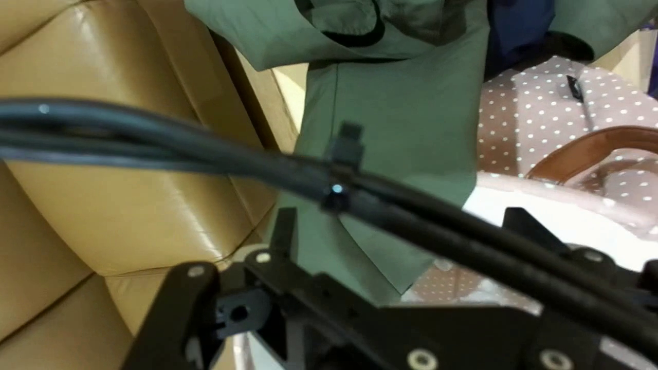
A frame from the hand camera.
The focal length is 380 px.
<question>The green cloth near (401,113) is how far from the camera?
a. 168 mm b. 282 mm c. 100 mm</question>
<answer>b</answer>
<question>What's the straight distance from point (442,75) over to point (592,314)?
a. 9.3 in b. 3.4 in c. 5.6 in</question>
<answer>a</answer>
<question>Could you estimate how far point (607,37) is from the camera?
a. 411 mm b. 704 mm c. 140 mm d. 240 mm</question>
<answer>a</answer>
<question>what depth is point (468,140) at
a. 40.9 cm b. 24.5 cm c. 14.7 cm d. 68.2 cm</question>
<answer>b</answer>
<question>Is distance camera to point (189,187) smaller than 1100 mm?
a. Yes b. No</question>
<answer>a</answer>
